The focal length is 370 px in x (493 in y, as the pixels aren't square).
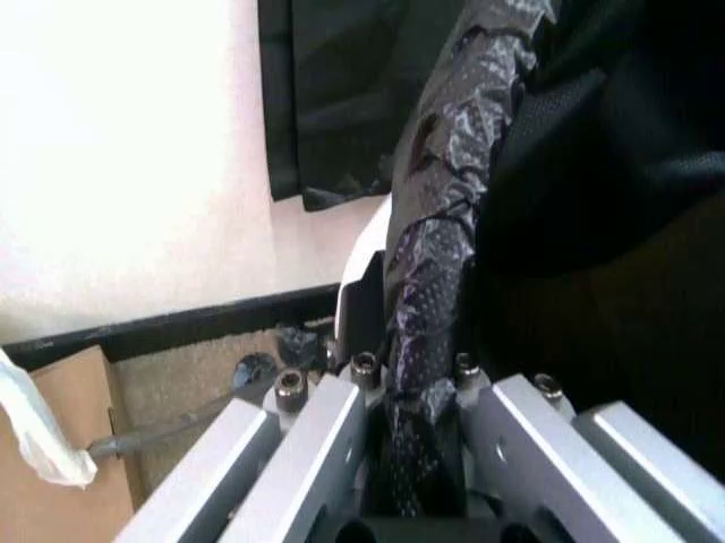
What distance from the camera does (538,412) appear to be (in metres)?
0.074

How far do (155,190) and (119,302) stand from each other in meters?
0.137

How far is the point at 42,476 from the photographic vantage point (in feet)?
1.064

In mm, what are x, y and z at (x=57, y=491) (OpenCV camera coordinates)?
(-289, 154, 348)

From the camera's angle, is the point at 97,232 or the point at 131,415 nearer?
the point at 97,232

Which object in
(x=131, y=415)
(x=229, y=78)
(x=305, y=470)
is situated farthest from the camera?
(x=131, y=415)

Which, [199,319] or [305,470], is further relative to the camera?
[199,319]

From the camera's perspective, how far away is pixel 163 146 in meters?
0.346

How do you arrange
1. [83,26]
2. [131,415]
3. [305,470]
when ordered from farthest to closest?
[131,415] > [83,26] > [305,470]

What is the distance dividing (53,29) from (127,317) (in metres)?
0.262

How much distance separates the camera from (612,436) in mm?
72

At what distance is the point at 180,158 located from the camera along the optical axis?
360mm

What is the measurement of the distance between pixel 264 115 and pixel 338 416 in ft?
0.993

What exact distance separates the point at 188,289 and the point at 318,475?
44.4 centimetres

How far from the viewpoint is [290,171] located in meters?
0.363

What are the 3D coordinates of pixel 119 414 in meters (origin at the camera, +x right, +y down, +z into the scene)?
(-0.273, 0.117, 0.412)

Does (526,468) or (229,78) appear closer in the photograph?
(526,468)

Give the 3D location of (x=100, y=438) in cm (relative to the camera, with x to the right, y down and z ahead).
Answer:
(-26.9, 12.5, 37.6)

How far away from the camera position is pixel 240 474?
0.073 meters

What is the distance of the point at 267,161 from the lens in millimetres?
357

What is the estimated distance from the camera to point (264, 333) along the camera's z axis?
21.02 inches

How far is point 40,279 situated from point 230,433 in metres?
0.428

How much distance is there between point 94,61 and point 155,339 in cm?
27.6
